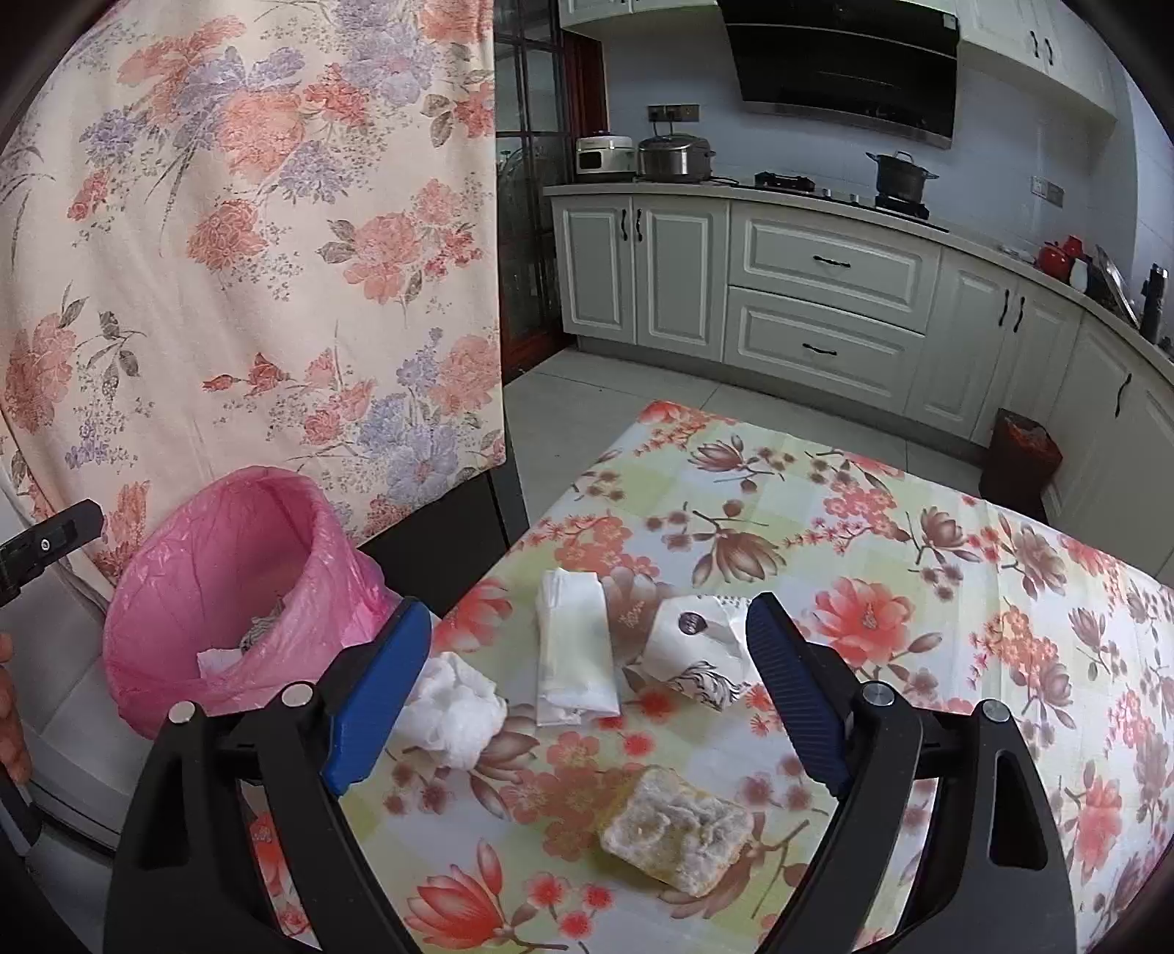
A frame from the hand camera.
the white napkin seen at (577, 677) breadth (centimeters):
4.0
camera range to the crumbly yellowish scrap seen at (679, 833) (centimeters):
15.7
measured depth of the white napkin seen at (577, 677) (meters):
0.230
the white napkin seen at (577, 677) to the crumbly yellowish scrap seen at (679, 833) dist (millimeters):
102
